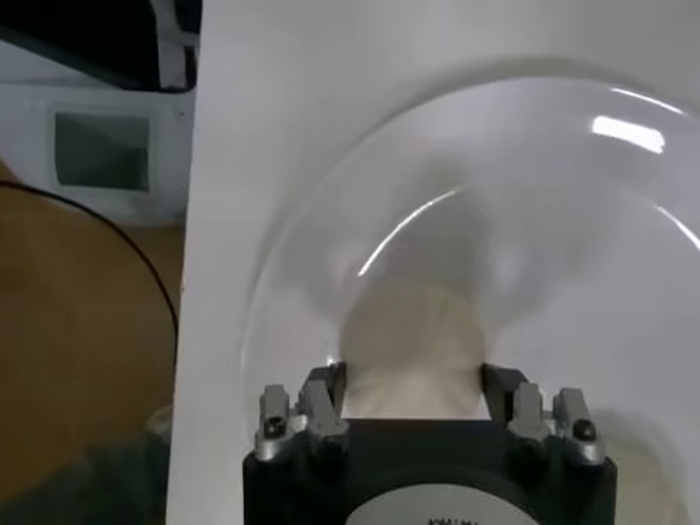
Measured from the camera, point (86, 341) is 112 centimeters away.
Of point (74, 104) and point (241, 79), the more distant from the viewpoint is point (74, 104).
Subtracting the depth of point (391, 194) from that of point (109, 341) gives 87 centimeters.
In camera coordinates, point (426, 457) has a depth of 14 centimeters.
The distance from the camera to point (451, 440) is 15 centimeters.
Measured point to point, point (74, 104) and point (86, 341) are 55 centimeters apart.
In the real scene, point (241, 79) and point (391, 194) are separated by 12 centimeters, point to point.
